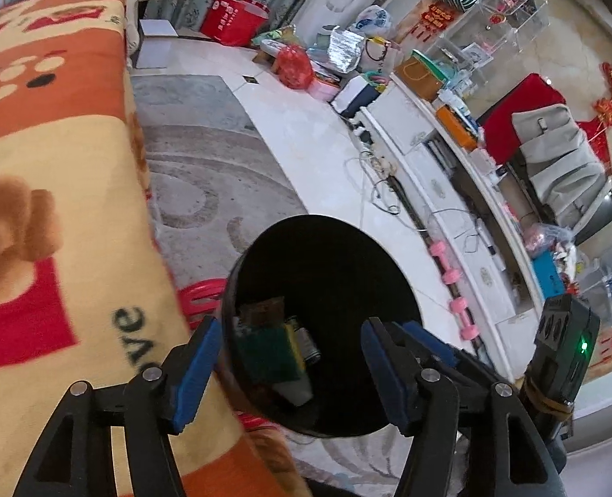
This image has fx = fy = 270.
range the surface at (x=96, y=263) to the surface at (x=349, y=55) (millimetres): 1951
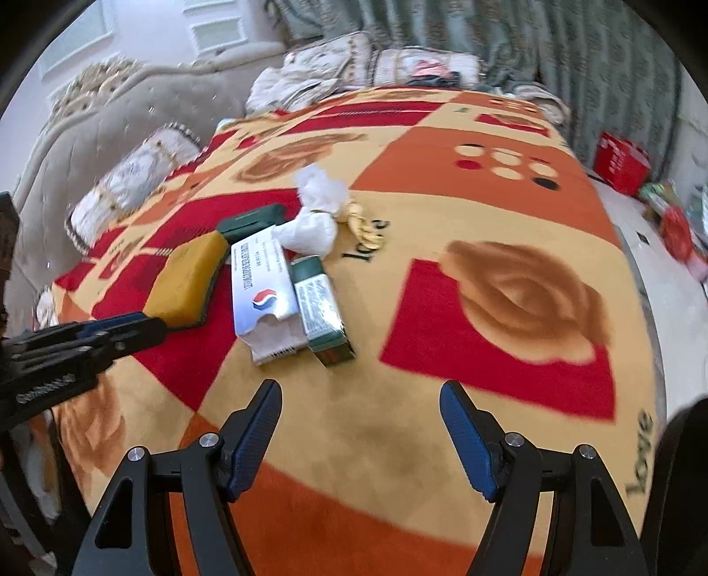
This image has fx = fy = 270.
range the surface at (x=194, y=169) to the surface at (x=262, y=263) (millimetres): 764
